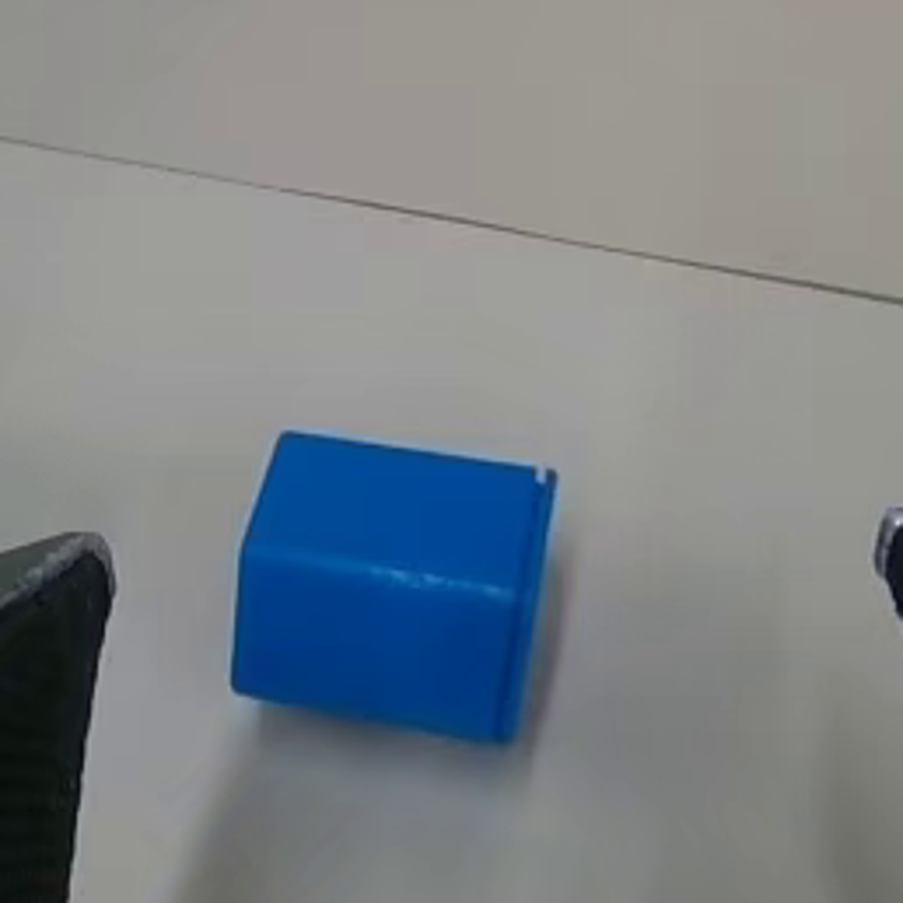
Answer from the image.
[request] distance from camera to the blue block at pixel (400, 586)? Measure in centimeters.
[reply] 13.2 cm.
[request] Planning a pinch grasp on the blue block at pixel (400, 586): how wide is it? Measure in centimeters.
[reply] 2.9 cm.
